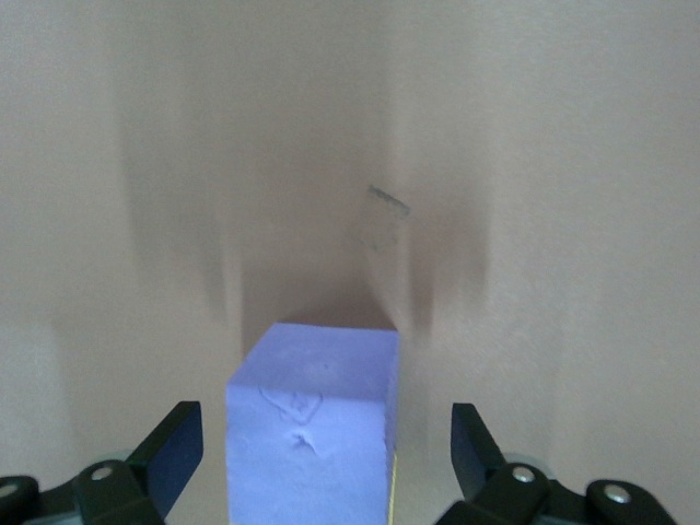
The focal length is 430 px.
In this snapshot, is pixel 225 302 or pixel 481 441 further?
pixel 225 302

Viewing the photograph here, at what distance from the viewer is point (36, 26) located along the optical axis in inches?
7.37

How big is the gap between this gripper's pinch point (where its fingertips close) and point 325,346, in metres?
0.032

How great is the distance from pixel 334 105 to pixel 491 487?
0.147 metres

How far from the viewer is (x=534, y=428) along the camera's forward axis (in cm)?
19.5

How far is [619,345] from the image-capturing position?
0.592ft

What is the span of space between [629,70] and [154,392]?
259 millimetres

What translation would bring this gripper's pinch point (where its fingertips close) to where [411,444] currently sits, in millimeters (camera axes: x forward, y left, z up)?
(42, -39, -24)

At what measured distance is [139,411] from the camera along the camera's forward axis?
22.7 cm

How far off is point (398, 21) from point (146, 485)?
0.179m

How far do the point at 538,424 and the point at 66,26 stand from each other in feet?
0.909

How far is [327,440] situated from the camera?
14.4cm

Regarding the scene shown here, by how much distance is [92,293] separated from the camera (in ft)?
0.703

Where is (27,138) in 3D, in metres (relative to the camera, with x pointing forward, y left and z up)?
(0.200, 0.155, 0.061)

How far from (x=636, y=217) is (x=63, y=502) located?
20.9cm

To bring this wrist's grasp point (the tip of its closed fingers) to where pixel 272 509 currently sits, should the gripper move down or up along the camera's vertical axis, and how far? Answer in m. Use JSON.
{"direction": "down", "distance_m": 0.026}

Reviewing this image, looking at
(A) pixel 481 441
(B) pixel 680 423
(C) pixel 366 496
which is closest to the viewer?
(A) pixel 481 441

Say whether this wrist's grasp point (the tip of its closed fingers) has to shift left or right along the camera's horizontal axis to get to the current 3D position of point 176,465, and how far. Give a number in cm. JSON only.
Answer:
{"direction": "left", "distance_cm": 4.4}

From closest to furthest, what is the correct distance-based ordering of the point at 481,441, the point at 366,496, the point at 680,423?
the point at 481,441 → the point at 366,496 → the point at 680,423

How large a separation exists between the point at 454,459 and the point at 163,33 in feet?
0.678

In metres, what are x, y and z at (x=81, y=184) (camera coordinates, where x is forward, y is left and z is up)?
(0.201, 0.130, 0.040)

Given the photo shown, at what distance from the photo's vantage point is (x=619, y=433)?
18.9cm

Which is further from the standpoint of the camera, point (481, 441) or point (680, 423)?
point (680, 423)

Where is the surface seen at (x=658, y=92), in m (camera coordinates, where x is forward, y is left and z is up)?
(0.157, -0.114, 0.065)

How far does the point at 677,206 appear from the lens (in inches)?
6.49

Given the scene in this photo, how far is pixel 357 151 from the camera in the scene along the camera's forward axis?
179 mm

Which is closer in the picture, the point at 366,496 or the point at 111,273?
the point at 366,496
